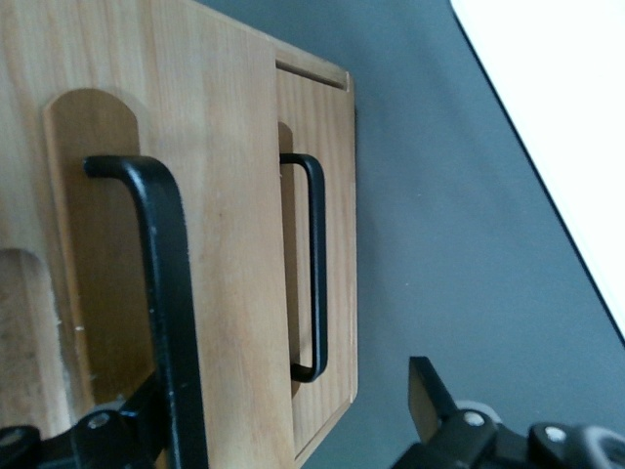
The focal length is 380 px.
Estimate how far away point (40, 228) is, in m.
0.119
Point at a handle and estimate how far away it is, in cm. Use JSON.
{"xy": [150, 183], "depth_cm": 11.0}
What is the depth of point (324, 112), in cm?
31.6
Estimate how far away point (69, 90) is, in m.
0.127
